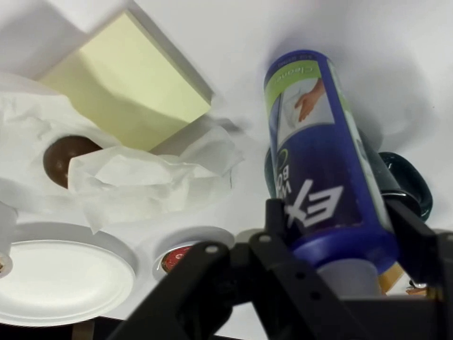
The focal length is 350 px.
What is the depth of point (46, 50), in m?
0.193
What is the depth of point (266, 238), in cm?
12.4
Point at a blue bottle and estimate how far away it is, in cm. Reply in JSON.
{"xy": [326, 185], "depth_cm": 14.7}
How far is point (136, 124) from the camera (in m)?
0.228
